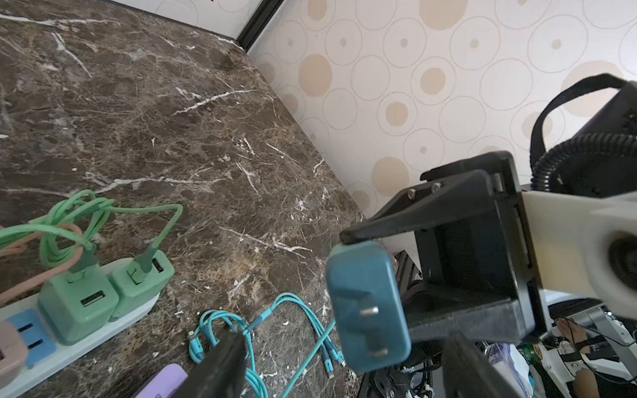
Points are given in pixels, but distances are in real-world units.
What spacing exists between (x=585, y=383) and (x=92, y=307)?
1.617 metres

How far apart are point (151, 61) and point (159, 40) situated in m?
0.075

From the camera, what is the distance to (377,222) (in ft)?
0.450

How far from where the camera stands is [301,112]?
818mm

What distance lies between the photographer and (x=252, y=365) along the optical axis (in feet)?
1.049

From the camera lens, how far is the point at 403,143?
718 mm

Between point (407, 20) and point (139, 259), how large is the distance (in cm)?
69.7

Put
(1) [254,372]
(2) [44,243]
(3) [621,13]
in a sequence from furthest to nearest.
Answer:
(3) [621,13], (1) [254,372], (2) [44,243]

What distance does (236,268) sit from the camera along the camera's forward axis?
0.385m

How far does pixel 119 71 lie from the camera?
0.426 metres

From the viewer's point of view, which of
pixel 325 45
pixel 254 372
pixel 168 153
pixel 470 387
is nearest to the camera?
pixel 470 387

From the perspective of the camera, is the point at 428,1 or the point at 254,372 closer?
the point at 254,372

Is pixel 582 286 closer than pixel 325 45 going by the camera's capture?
Yes

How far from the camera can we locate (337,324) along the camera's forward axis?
0.358 ft

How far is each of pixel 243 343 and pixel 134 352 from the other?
23.6 cm

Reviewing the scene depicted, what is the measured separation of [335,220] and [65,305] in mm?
467

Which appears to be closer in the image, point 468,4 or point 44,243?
point 44,243

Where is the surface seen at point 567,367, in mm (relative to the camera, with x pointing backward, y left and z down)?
(-1083, -1014, 639)

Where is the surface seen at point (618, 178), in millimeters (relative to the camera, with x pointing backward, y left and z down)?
(-150, -177, -11)

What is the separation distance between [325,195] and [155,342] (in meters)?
0.422

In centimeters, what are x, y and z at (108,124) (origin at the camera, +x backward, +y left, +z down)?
(-36.9, 25.8, -8.7)

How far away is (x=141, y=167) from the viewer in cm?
37.0

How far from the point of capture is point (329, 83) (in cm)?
75.9
